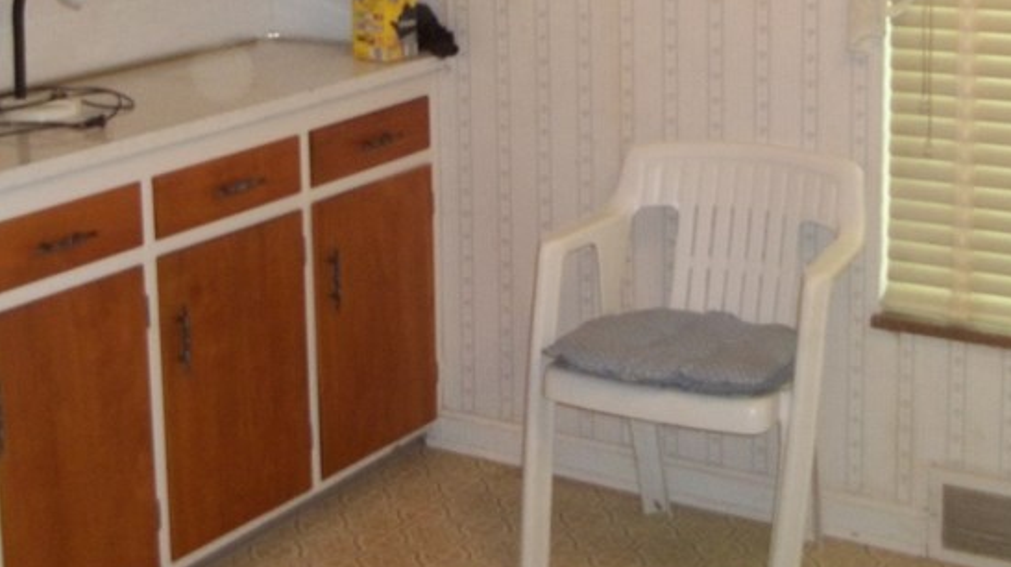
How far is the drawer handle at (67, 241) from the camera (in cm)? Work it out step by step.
Edges: (38, 251), (98, 233)
Physical size ≈ 10.5 cm
Size in the image = √((98 - 38)² + (251 - 233)²) = 63 px
Focal length ≈ 1750 px
Depth = focal length × physical size / size in the image = 1750 × 10.5 / 63 = 291.7 cm
